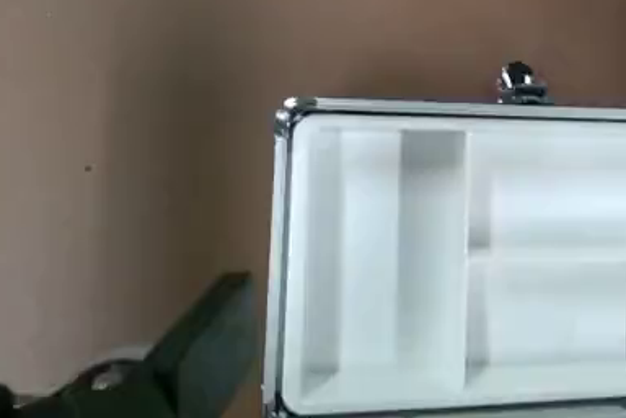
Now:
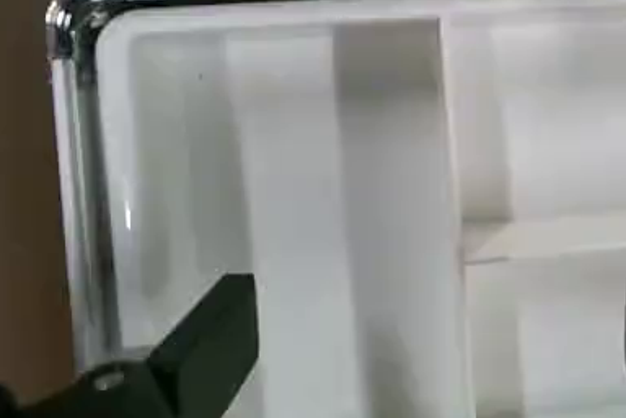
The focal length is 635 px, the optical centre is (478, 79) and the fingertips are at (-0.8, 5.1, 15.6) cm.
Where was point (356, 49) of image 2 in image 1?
[414, 141]
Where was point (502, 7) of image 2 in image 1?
[499, 128]
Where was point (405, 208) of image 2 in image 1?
[431, 233]
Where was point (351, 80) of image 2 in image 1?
[408, 158]
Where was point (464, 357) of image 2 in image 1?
[456, 324]
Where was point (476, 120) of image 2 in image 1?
[477, 187]
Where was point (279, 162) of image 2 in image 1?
[364, 200]
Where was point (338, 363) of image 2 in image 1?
[384, 320]
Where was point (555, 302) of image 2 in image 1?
[512, 297]
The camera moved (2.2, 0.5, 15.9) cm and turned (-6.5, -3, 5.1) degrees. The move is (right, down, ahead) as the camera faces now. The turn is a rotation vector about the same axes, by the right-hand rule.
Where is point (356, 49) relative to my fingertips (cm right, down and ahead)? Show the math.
Same point in image 1: (414, 141)
Lens distortion: small
With the camera's turn undone = (414, 141) rotated by (6.5, 3, -5.1) degrees = (450, 73)
Shift in x = 450 - 356 = 94 px
Pixels from centre = 450 - 478 = -28 px
Depth = (focal length × move right - pixels from centre × move ahead) / shift = (635 × 2.2 - (-28) × 15.9) / 94 = (1397 - (-445.2)) / 94 = 1842.2 / 94 = 19.6 cm
Right of the camera = (x - centre x) × depth / focal length = (356 - 478) × 19.6 / 635 = -3.8 cm
Down from the camera = (y - centre y) × depth / focal length = (49 - 79) × 19.6 / 635 = -0.9 cm
Offset = (right, down, depth) - fingertips = (-3.8, -0.9, 19.6) - (-0.8, 5.1, 15.6) = (-3.0, -6.0, 4.0) cm
Would closing now pinch that exact spot? no
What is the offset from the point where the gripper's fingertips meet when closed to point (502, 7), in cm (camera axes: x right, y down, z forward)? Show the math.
Same point in image 1: (499, 128)
Lens distortion: small
With the camera's turn undone = (499, 128) rotated by (6.5, 3, -5.1) degrees = (533, 52)
Shift in y = 52 - 7 = 45 px
Pixels from centre = 52 - 79 = -27 px
Depth = (focal length × move down - pixels from centre × move ahead) / shift = (635 × 0.5 - (-27) × 15.9) / 45 = (317.5 - (-429.3)) / 45 = 746.8 / 45 = 16.6 cm
Right of the camera = (x - centre x) × depth / focal length = (502 - 478) × 16.6 / 635 = 0.6 cm
Down from the camera = (y - centre y) × depth / focal length = (7 - 79) × 16.6 / 635 = -1.9 cm
Offset = (right, down, depth) - fingertips = (0.6, -1.9, 16.6) - (-0.8, 5.1, 15.6) = (1.4, -7.0, 1.0) cm
Would closing now pinch that exact spot? no
